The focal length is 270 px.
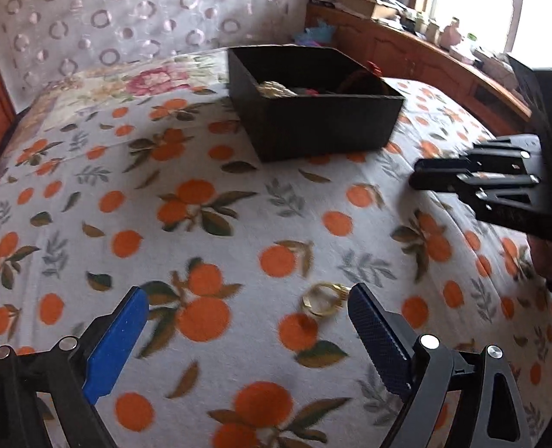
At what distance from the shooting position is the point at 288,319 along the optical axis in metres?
0.131

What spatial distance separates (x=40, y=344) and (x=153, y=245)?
0.099 m

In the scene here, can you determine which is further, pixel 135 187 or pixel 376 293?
pixel 135 187

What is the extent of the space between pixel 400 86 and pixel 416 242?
1.039ft

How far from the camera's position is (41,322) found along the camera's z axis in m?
0.103

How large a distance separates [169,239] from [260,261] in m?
0.056

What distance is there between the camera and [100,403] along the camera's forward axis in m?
0.087

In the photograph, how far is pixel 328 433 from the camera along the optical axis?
3.77 inches

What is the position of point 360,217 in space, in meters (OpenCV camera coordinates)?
(0.058, -0.004, 0.177)

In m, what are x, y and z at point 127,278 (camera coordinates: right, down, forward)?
(-0.083, 0.032, 0.132)

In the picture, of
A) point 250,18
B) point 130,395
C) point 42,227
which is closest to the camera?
point 130,395

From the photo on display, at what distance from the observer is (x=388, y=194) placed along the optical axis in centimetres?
19.5

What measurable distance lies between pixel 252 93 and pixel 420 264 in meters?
0.167

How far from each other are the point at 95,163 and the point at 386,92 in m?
0.265

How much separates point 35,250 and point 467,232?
33.6 centimetres

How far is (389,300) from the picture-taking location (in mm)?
142

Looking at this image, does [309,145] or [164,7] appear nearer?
[309,145]

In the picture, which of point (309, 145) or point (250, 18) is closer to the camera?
point (309, 145)

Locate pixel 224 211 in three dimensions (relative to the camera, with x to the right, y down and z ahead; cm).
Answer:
(-3.3, -0.8, 16.8)

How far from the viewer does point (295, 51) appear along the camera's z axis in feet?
0.794

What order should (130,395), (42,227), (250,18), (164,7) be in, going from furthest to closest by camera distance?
(250,18) → (164,7) → (42,227) → (130,395)

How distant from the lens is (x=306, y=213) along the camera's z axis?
0.572 feet

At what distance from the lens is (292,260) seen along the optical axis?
0.152 meters
